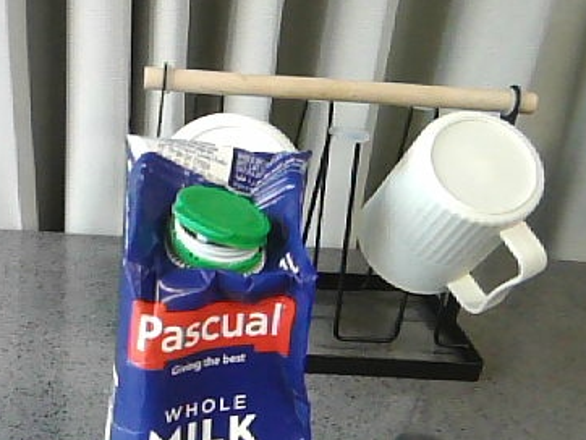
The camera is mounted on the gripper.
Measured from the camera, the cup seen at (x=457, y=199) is 43.8 centimetres away.
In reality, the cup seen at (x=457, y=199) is 9.8 centimetres wide.
